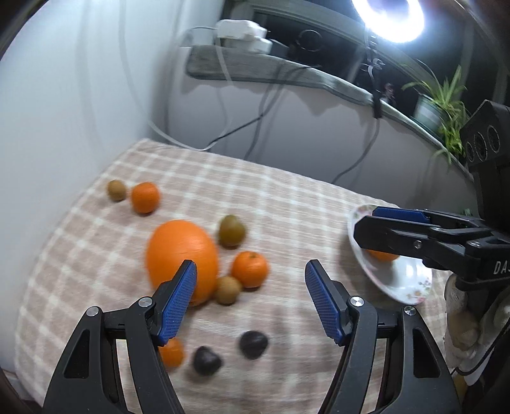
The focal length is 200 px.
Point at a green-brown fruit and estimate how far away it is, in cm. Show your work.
Location: (232, 230)
Edges: (229, 247), (235, 215)
Size in pixels = √((235 - 229)² + (247 - 215)²) = 33 px
Physical size ≈ 3.4 cm
Distance from the camera = focal length · physical size / size in pixels = 200 · 3.4 / 33 = 20.6 cm
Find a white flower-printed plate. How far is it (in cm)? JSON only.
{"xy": [404, 279], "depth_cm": 21.2}
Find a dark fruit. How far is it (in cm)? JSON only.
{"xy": [254, 342], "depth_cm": 12.8}
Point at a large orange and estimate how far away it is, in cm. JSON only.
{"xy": [178, 240], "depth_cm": 13.9}
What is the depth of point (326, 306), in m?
0.077
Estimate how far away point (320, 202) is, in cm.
30.6
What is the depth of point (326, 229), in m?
0.263
